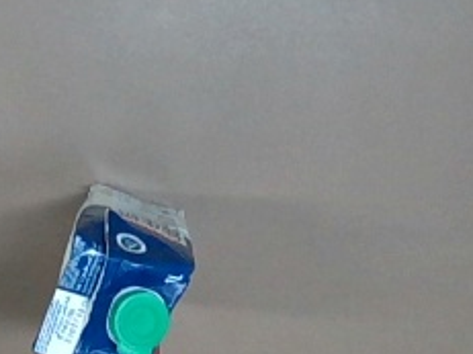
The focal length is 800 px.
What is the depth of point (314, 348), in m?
0.626
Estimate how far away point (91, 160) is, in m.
0.608
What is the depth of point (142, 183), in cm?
61.0
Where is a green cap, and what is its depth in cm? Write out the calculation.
Location: (142, 318)
Endpoints: (109, 325), (168, 325)
Span in pixels = 168 - 109 = 59 px
Real span ~ 3.1 cm
Distance = focal length * real span / span in pixels = 800 * 3.1 / 59 = 42.0 cm
